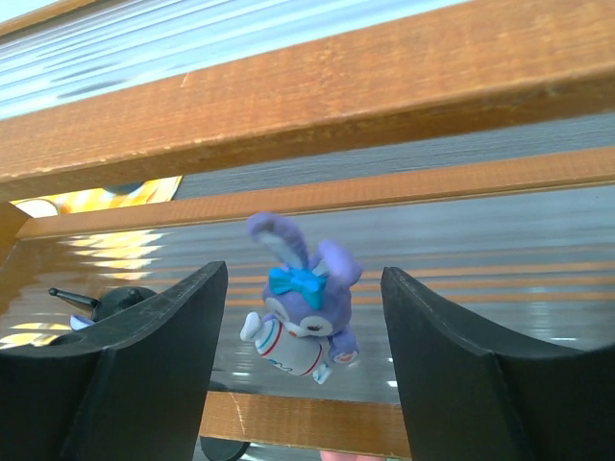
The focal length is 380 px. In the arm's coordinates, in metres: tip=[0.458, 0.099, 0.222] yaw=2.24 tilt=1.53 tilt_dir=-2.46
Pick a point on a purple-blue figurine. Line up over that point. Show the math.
Purple-blue figurine: at (304, 328)
Spot straight below the gripper: (302, 275)
Gap right in the picture: about -0.002 m
Gap up in the picture: about -0.020 m
Picture right, in the arm's axes = (cos(yaw), sin(yaw)) = (cos(2.24), sin(2.24)) = (-0.620, 0.784)
Picture up, in the arm's axes = (-sin(yaw), cos(yaw)) = (-0.784, -0.620)
Move = gap right * picture right + gap up * picture up = -0.002 * (-0.620, 0.784) + (-0.020) * (-0.784, -0.620) = (0.017, 0.011) m
Target = tip + move = (0.458, 0.099) + (0.017, 0.011) = (0.475, 0.110) m
Distance to move = sqrt(0.017^2 + 0.011^2) = 0.02025 m
Lined up to begin with (within 0.02 m)? 0.02025 >= 0.02, so no
